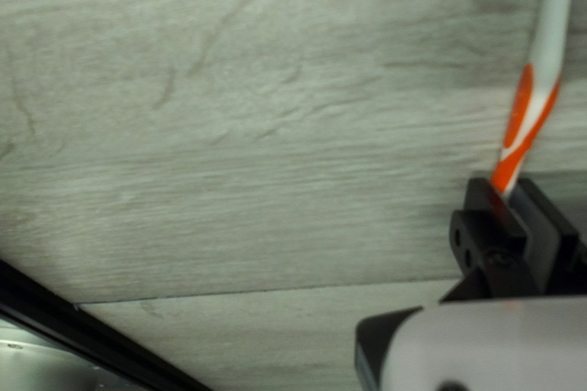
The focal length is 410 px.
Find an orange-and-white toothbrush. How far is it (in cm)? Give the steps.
Location: (537, 91)
Opposite edges: (516, 93), (553, 103)
Size in the image = sqrt((553 - 516)^2 + (103 - 93)^2) = 38 px
Actual size ≈ 1.1 cm
Distance = focal length * actual size / size in the image = 410 * 1.1 / 38 = 11.9 cm
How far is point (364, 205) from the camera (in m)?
0.18
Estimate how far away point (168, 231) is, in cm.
19.6
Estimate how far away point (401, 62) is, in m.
0.12
